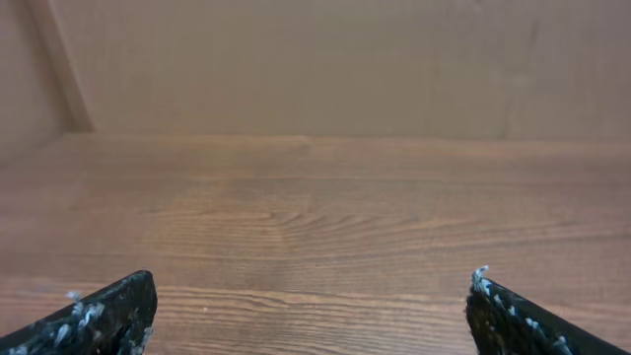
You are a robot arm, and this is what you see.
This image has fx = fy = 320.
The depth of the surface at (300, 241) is 36.2 centimetres.
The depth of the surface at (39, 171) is 51.8 centimetres.
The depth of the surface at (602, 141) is 57.4 centimetres.
